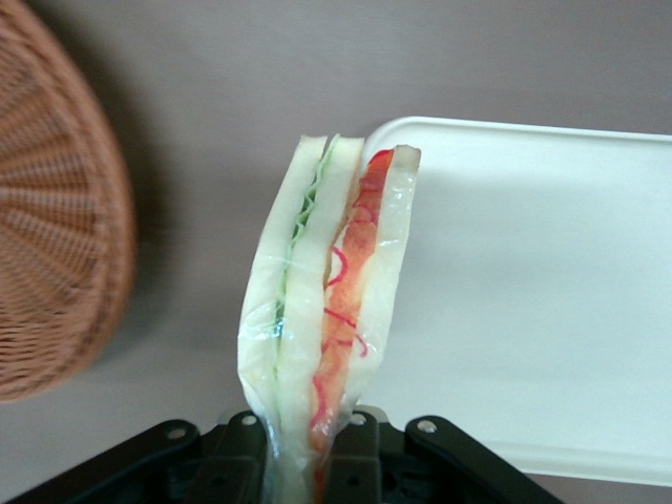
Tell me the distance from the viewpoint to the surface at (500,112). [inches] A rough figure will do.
About 10 in from the camera.
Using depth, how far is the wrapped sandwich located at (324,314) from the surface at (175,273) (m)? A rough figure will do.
0.21 m or so.
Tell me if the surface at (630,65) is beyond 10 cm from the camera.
yes
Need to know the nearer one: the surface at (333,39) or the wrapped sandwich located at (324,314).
The closer one is the wrapped sandwich located at (324,314).
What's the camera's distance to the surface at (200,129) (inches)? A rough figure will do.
I'd say 10 in.
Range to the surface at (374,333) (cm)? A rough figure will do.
About 12 cm.
